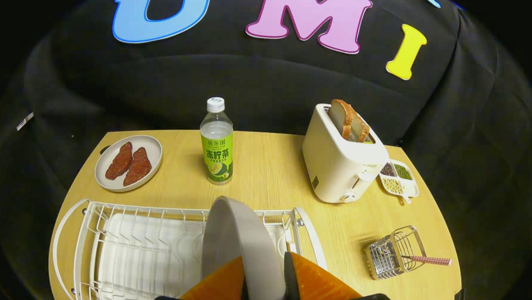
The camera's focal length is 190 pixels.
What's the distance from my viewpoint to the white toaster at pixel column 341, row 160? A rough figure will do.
34 cm.

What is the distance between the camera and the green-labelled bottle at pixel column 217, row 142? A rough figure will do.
33 cm.

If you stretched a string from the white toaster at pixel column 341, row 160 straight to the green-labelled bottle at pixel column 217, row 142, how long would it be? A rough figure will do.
23 cm.

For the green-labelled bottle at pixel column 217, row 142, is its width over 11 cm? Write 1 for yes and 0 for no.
0

